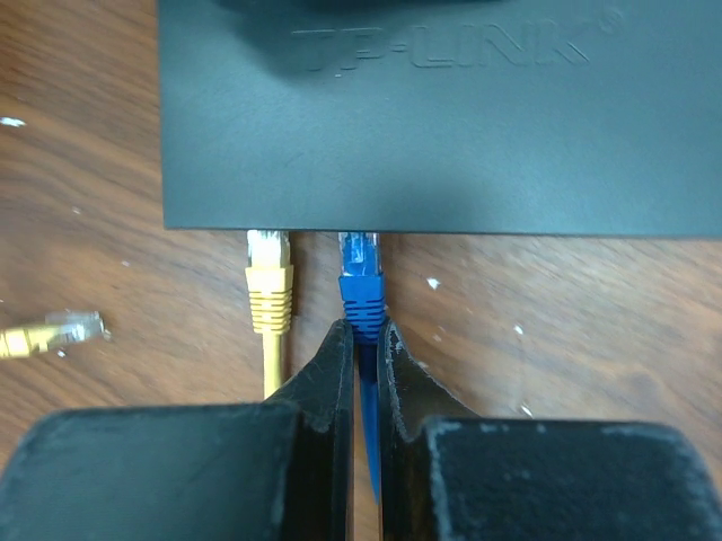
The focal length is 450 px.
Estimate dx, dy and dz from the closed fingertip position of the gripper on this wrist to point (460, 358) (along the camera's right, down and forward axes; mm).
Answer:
(32, 10, 1)

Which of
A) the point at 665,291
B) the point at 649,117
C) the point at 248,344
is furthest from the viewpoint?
the point at 248,344

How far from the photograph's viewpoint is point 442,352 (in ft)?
0.495

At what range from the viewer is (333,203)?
123 mm

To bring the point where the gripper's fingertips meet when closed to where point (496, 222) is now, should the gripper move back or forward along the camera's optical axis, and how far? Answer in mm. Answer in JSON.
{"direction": "back", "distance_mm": 31}

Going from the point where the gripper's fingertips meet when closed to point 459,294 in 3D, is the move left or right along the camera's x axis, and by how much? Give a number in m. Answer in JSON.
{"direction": "right", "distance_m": 0.031}

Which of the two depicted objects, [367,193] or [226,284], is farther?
[226,284]

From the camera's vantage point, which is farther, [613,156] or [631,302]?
[631,302]

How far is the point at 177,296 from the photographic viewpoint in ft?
0.531

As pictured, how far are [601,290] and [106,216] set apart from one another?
0.574 feet

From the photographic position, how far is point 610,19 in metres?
0.109

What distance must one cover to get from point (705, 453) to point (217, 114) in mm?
184

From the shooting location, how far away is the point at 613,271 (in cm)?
14.0

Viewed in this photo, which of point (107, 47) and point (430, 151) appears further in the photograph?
point (107, 47)

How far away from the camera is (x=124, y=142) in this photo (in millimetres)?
158

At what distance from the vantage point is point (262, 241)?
0.138 meters

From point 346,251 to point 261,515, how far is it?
4.09 inches

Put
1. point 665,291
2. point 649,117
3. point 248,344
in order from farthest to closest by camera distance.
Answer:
point 248,344
point 665,291
point 649,117

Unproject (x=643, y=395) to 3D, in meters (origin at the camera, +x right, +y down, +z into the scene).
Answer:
(0.089, 0.038, 0.144)

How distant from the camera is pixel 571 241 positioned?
141mm

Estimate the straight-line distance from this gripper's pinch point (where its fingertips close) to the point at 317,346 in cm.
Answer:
2.0

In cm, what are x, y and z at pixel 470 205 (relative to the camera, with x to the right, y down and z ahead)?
(2.7, -1.9, 11.9)

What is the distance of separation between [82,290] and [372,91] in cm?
13.2

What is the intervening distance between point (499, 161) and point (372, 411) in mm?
82

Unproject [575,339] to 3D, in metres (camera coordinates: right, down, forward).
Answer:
(0.067, 0.020, 0.144)

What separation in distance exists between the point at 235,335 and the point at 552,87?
0.127 metres

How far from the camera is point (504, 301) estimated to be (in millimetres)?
146
